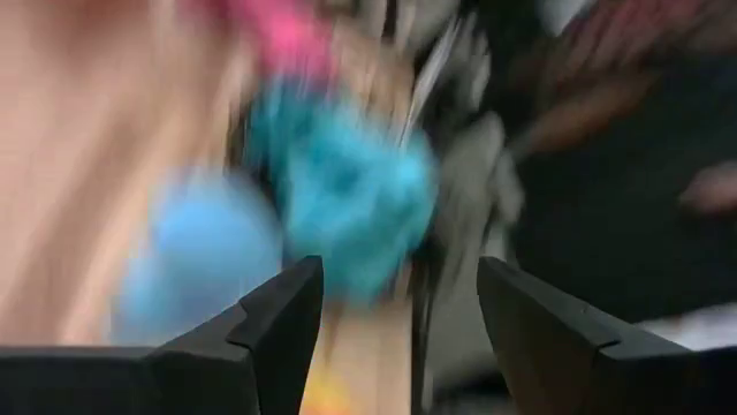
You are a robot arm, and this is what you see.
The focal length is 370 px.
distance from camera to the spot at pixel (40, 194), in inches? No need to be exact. 12 in from the camera.
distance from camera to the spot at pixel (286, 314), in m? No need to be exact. Roughly 0.07 m.
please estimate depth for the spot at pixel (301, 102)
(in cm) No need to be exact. It's roughly 42 cm from the lens.
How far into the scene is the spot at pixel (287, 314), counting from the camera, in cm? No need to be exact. 7 cm.
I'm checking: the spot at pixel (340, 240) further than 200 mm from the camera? yes
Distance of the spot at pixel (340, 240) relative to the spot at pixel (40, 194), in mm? My estimate is 259 mm.
